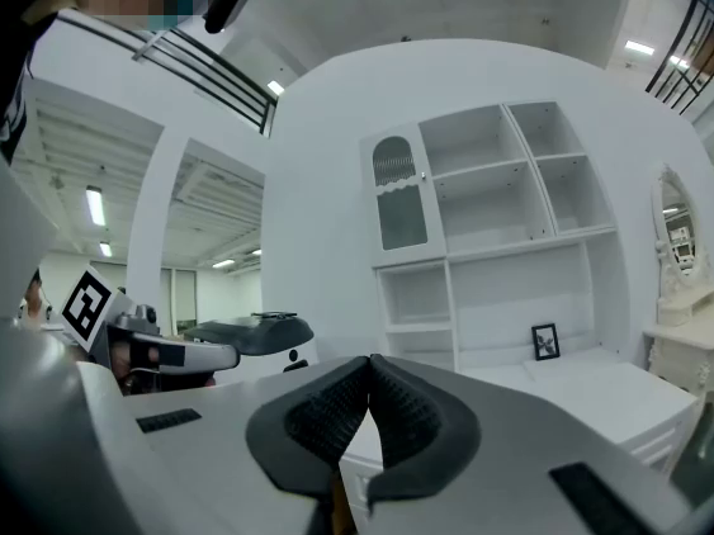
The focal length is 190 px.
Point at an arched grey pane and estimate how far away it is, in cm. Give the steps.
Pixel: (393, 161)
Opposite edges: (373, 164), (411, 156)
Span in pixels = √((411 - 373)² + (164 - 156)²) = 39 px
Real span ≈ 17.9 cm
Depth = focal length × real span / span in pixels = 190 × 17.9 / 39 = 87.2 cm
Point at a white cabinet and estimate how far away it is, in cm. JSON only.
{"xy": [493, 227], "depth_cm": 84.8}
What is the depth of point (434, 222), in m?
0.717
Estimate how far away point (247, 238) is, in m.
3.679
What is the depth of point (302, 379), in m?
0.080
